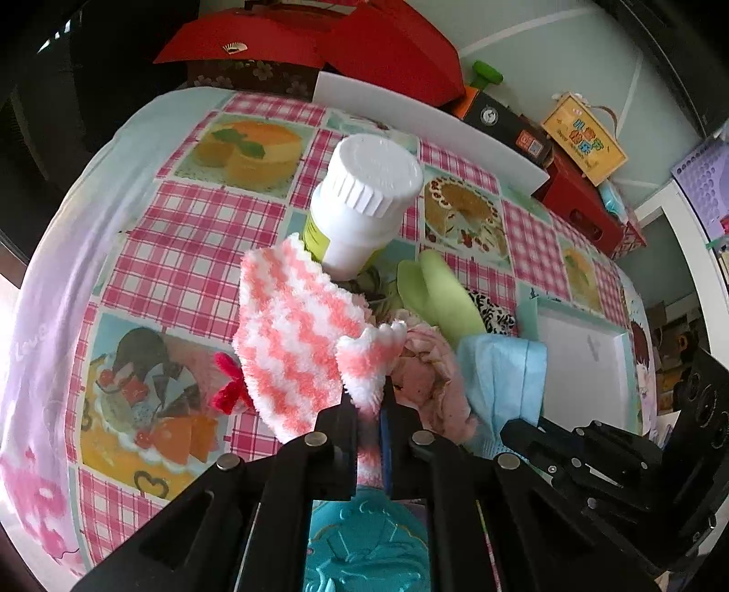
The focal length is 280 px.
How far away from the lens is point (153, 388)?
0.459 ft

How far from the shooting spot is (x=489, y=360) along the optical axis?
0.526ft

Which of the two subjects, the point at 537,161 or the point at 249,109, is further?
the point at 537,161

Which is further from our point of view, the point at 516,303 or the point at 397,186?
the point at 516,303

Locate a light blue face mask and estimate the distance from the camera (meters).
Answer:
[501, 373], 0.152 meters

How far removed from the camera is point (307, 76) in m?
0.364

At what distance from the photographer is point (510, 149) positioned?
341 millimetres

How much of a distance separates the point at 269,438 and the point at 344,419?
3.94 inches

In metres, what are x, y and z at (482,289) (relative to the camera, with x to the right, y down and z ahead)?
(0.118, -0.023, 0.259)

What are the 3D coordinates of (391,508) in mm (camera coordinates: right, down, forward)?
(11, 80, 94)

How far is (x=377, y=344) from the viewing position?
0.338 ft

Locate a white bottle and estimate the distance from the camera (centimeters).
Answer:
[364, 205], 13.1 centimeters

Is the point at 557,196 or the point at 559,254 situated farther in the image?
the point at 557,196

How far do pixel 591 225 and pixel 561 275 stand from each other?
1.082 feet

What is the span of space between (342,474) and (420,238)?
225 mm

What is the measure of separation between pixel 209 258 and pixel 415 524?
0.209 metres

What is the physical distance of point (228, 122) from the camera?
228 millimetres

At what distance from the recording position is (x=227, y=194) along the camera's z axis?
20.3 cm

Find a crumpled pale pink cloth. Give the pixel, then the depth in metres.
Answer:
[433, 382], 0.143 metres

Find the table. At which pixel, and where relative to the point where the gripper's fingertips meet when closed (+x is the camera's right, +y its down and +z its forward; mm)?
[191, 237], offset (-132, -93, 51)

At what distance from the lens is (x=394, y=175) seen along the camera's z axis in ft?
0.425

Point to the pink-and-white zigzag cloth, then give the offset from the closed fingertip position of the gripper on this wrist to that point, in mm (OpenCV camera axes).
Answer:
(291,337), offset (-34, -23, 2)
